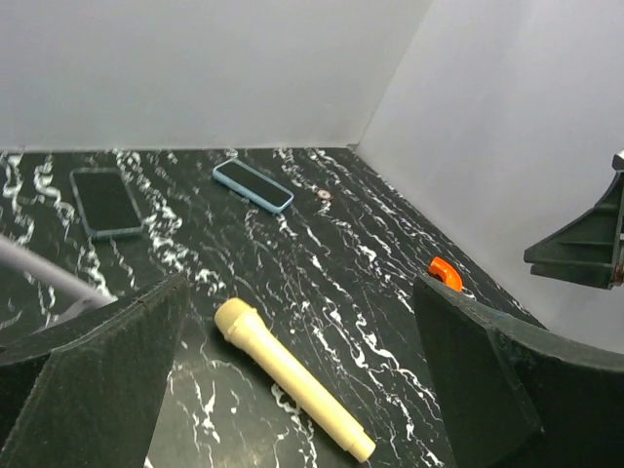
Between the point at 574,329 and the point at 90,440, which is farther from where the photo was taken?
the point at 574,329

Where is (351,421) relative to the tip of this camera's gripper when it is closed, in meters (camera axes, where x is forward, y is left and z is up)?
(0.267, -0.053, -0.184)

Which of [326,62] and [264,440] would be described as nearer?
[264,440]

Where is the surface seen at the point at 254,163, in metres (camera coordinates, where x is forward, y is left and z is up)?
(0.811, 0.106, 0.157)

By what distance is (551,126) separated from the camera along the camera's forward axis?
712mm

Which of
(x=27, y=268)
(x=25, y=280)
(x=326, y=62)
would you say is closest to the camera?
(x=27, y=268)

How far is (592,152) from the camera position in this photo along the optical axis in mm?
669

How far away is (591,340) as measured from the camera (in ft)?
2.327

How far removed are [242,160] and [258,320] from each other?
43.8cm

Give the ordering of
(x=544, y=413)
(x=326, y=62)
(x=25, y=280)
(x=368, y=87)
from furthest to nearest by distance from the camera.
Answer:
1. (x=368, y=87)
2. (x=326, y=62)
3. (x=25, y=280)
4. (x=544, y=413)

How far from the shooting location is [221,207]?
0.662 metres

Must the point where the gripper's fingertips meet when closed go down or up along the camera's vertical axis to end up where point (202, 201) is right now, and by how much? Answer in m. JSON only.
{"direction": "up", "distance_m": 0.080}

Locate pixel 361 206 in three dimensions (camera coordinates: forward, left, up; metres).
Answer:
(0.835, -0.123, 0.067)

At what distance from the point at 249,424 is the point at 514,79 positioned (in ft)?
2.564

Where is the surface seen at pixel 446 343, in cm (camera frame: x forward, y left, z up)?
(11.8, -4.4, -3.3)

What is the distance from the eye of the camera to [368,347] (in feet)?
1.780

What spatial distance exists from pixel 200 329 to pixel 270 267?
15.9 centimetres

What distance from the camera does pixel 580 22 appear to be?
0.660 meters

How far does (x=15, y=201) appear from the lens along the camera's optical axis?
0.513 metres

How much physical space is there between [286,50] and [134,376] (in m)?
0.766

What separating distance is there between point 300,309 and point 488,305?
39.9 cm

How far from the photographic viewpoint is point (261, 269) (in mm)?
583

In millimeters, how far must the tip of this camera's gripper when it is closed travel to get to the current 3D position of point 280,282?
433

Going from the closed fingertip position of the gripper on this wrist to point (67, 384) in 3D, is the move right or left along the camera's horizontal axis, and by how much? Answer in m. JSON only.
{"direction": "left", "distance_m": 0.045}

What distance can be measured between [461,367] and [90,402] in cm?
9.4

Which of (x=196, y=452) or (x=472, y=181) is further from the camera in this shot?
(x=472, y=181)

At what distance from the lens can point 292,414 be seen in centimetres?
42.9
